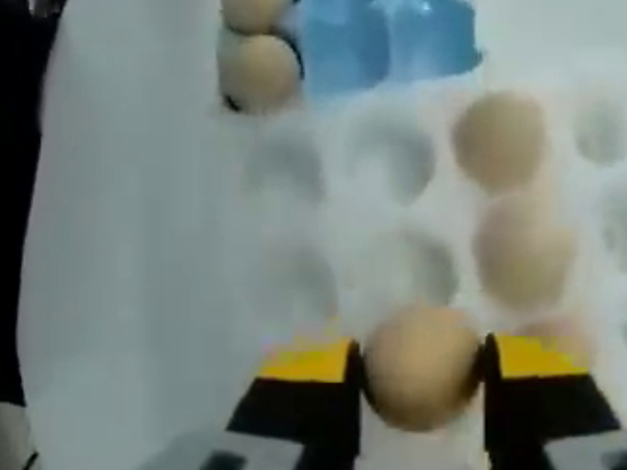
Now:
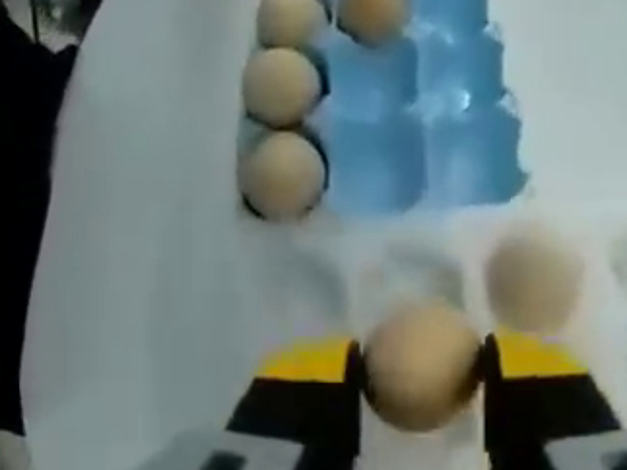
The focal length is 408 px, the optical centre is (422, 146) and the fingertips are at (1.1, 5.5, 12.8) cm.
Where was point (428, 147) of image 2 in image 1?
[392, 34]
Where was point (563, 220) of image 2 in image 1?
[522, 87]
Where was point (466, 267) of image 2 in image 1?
[434, 132]
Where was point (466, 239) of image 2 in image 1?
[432, 109]
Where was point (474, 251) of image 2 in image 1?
[440, 118]
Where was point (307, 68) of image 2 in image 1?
out of view
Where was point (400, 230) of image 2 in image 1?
[370, 105]
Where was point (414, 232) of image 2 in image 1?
[382, 106]
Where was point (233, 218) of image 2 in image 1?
[216, 116]
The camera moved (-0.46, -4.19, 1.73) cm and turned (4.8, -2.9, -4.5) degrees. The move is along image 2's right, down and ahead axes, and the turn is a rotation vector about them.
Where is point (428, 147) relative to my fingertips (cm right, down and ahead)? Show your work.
Match in image 1: (392, 34)
Lens distortion: small
Corrected for the turn = (392, 34) rotated by (-4.8, 2.9, 4.5) degrees = (420, 69)
Disparity in y = 69 - 147 = -78 px
Pixels from centre = 69 - 146 = -77 px
Depth = (focal length · move down - pixels from centre · move ahead) / disparity = (408 · (-4.19) - (-77) · 1.73) / (-78) = (-1709.52 - (-133.21)) / (-78) = -1576.31 / (-78) = 20.2 cm
Right of the camera = (x - centre x) · depth / focal length = (428 - 422) · 20.2 / 408 = 0.3 cm
Down from the camera = (y - centre y) · depth / focal length = (147 - 146) · 20.2 / 408 = 0.0 cm
From the fingertips = (right, down, depth) - fingertips = (0.3, 0.0, 20.2) - (1.1, 5.5, 12.8) = (-0.8, -5.5, 7.4) cm
Is that point where the fingertips would close? no
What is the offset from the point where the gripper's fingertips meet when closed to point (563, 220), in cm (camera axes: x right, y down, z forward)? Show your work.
Match in image 1: (522, 87)
Lens distortion: small
Corrected for the turn = (522, 87) rotated by (-4.8, 2.9, 4.5) degrees = (546, 130)
Disparity in y = 130 - 220 = -90 px
Pixels from centre = 130 - 146 = -16 px
Depth = (focal length · move down - pixels from centre · move ahead) / disparity = (408 · (-4.19) - (-16) · 1.73) / (-90) = (-1709.52 - (-27.68)) / (-90) = -1681.84 / (-90) = 18.7 cm
Right of the camera ≈ 6.8 cm
Down from the camera ≈ 3.6 cm
From the fingertips = (right, down, depth) - fingertips = (6.8, 3.6, 18.7) - (1.1, 5.5, 12.8) = (5.7, -1.9, 5.9) cm
Is that point where the fingertips would close? no
